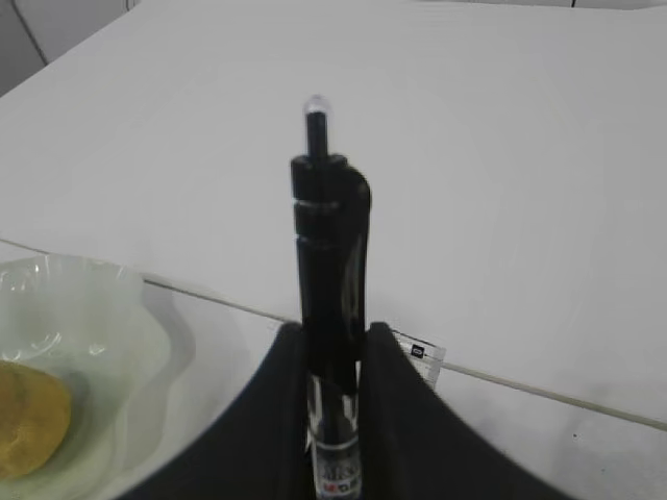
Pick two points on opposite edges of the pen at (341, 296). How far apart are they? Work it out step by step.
Actual span ≈ 1.4 cm
Edge pixels: (300, 299), (365, 295)
Span in the image = √((365 - 300)² + (299 - 295)²) = 65 px
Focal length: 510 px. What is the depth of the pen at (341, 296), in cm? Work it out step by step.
Distance = focal length · actual span / span in the image = 510 · 1.4 / 65 = 11.0 cm
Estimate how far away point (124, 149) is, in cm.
58.5
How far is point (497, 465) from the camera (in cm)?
6.6
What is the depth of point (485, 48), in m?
0.64
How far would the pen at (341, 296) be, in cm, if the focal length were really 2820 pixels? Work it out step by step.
Distance = focal length · actual span / span in the image = 2820 · 1.4 / 65 = 60.7 cm
